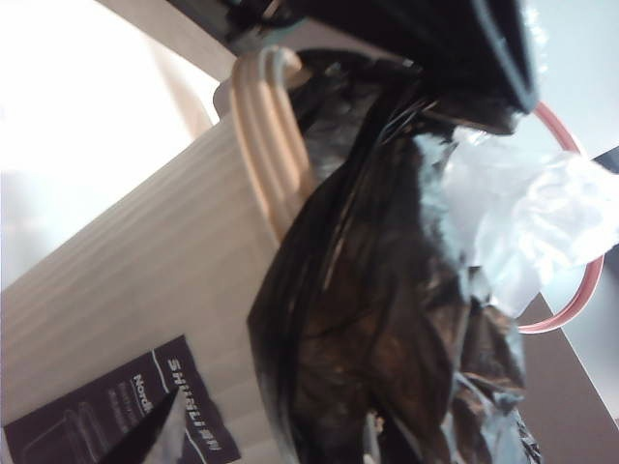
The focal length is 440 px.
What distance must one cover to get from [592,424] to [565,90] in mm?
1635

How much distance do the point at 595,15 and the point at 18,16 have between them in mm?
1958

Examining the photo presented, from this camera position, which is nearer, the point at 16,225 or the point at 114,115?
the point at 16,225

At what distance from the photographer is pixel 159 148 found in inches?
23.85

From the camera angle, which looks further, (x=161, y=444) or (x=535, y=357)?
(x=535, y=357)

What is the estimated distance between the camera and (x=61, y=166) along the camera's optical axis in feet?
1.38

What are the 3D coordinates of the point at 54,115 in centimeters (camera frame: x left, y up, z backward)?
(26.5, 11.7, -44.9)

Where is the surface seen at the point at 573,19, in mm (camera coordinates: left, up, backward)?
(-1004, 821, -1713)

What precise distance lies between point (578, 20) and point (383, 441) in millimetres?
2098

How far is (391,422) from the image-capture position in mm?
88

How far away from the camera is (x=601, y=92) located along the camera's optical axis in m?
1.78

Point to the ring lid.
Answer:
(591,277)

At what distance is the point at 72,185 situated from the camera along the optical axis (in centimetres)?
42.3

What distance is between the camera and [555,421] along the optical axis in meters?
0.59

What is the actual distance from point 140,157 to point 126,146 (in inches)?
0.86

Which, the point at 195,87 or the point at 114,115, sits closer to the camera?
the point at 114,115

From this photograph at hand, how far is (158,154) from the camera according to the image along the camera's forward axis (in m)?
0.59

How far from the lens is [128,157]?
0.53m
